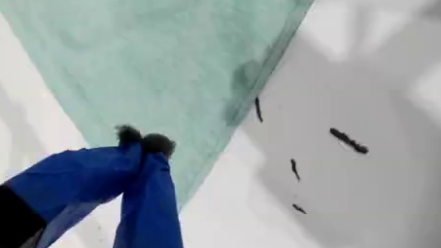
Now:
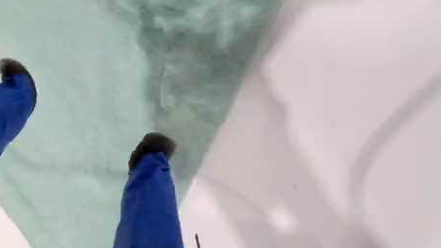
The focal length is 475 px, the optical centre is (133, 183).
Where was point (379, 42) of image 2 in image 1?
out of view
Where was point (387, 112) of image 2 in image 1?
out of view
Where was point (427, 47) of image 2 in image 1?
out of view
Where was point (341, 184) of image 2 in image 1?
out of view
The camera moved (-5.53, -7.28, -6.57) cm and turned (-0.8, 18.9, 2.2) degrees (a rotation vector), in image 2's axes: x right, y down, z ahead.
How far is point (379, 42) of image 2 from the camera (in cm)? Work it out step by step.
Same point in image 1: out of view, so can't triangulate
Estimated depth ~ 19.9 cm
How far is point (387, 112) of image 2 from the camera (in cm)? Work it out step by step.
Same point in image 1: out of view, so can't triangulate
Estimated depth ~ 20.7 cm
